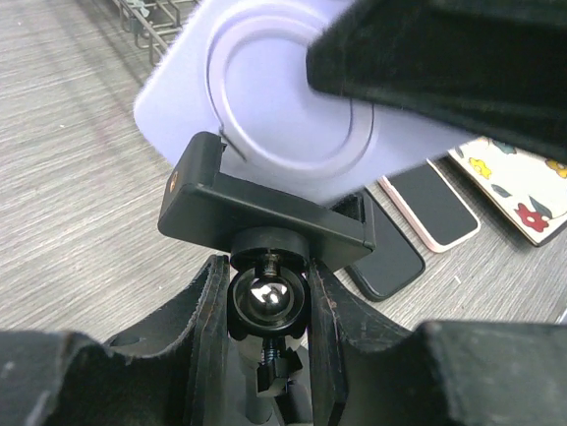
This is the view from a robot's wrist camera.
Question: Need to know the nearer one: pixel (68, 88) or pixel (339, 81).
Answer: pixel (339, 81)

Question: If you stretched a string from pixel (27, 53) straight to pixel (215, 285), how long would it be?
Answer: about 40.8 cm

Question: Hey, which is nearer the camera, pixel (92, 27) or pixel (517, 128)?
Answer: pixel (517, 128)

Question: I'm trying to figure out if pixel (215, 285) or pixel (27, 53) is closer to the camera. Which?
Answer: pixel (215, 285)

